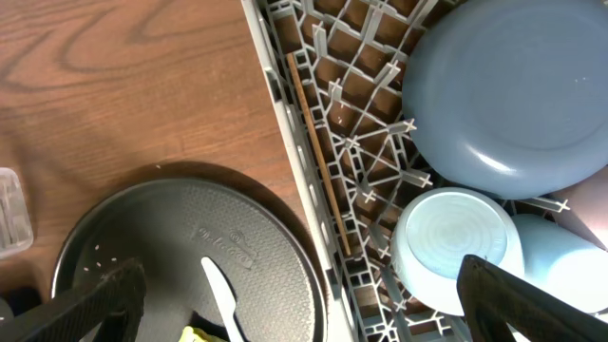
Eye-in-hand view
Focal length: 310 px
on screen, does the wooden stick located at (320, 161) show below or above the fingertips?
above
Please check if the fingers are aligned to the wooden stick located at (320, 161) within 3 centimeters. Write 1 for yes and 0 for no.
0
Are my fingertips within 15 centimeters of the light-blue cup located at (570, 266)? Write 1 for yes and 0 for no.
0
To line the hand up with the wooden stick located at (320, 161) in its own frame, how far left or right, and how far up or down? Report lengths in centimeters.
2.0 centimeters to the right / 6.7 centimeters down
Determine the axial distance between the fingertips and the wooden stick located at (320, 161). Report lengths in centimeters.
25.4 centimeters
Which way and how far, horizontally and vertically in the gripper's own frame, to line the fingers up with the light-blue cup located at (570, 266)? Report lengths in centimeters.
22.6 centimeters to the right / 11.0 centimeters down
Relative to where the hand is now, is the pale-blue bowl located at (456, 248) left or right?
right
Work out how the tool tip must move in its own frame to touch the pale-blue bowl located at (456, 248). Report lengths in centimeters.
13.5 centimeters to the right / 10.3 centimeters down / 14.5 centimeters forward
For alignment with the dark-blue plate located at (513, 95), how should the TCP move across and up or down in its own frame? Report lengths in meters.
0.174 meters to the right / 0.022 meters up
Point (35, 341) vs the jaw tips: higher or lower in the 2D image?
lower
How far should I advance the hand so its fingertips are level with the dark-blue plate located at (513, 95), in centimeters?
18.4 centimeters
